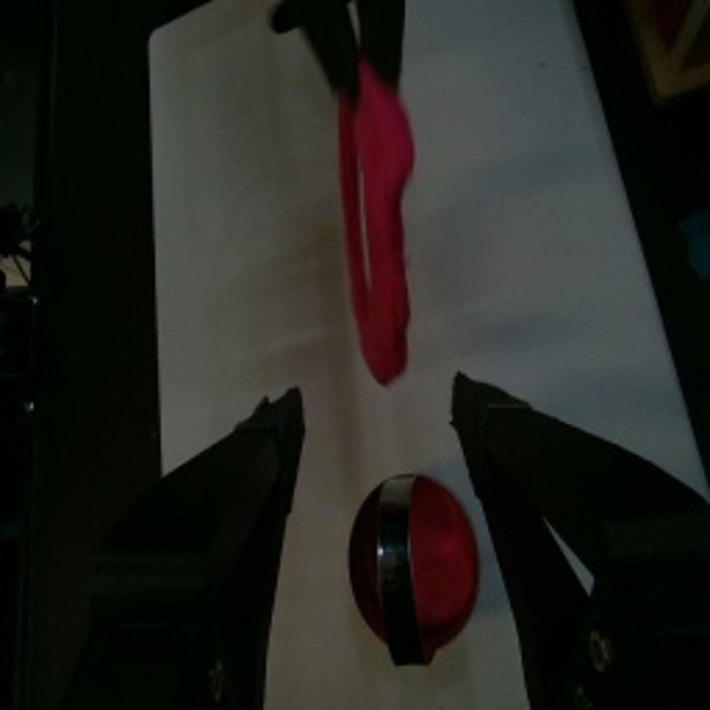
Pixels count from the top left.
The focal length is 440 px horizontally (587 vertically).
How distant is pixel (403, 442) from pixel (317, 220)? Give it in centimeters. No need to be exact. Return JSON. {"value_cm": 10}
How distant is pixel (486, 62) from pixel (575, 54)? Give it in centimeters. No need to be exact. Return JSON. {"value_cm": 4}
How distant is pixel (320, 622) from pixel (115, 128)? Give it in centimeters. No need to be exact. Return JSON. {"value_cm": 27}
Given 50 centimeters, is pixel (115, 128) nearer the camera than that? Return JSON. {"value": true}
